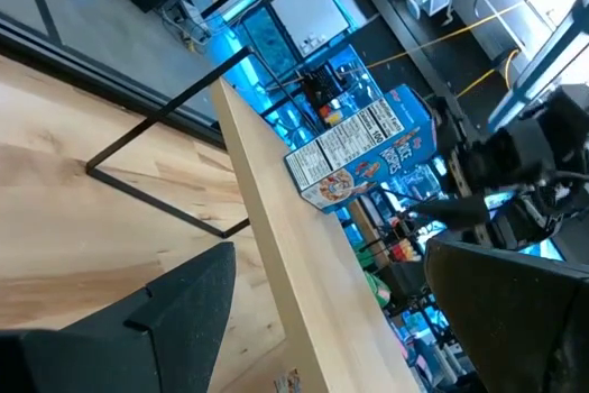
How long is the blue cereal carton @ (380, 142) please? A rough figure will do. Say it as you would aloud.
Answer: eleven centimetres
